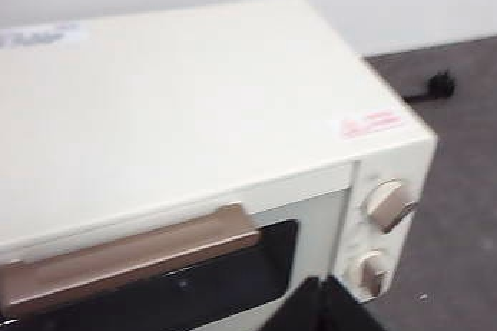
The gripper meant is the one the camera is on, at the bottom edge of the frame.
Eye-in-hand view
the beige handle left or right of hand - left
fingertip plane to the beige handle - 19.6 cm
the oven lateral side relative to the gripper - left
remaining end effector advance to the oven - 27.8 cm
